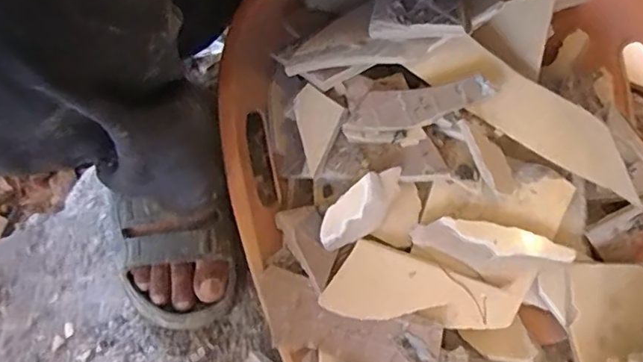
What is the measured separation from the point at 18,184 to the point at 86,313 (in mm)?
241

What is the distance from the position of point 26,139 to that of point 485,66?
31.3 cm

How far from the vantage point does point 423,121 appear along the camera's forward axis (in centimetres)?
40.2

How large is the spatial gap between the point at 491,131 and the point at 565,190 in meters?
0.084

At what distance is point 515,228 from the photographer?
430 millimetres

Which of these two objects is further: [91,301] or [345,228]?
[91,301]

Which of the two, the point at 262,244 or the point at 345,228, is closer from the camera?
the point at 345,228

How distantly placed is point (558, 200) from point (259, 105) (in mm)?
276

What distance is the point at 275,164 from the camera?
520mm

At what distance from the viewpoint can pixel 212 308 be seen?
1.687 feet

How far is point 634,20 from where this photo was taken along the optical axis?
47.1 cm

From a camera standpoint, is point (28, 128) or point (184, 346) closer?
point (28, 128)

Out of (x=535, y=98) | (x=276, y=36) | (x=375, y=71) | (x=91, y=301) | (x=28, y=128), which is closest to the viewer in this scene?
(x=28, y=128)

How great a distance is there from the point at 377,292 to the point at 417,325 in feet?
0.132

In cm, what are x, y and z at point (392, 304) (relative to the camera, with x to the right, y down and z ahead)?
(5.7, 9.7, 43.7)

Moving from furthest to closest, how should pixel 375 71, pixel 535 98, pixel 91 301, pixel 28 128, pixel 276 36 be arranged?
pixel 91 301, pixel 276 36, pixel 375 71, pixel 535 98, pixel 28 128

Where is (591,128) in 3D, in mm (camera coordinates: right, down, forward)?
(210, -40, 406)

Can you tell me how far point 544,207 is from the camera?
0.432m

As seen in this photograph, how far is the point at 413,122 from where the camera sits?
0.403m

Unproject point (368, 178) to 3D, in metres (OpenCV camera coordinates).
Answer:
(0.036, -0.003, 0.409)

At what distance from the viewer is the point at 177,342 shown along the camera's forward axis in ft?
1.720

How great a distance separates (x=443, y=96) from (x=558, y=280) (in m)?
0.179

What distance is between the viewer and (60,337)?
1.793 ft
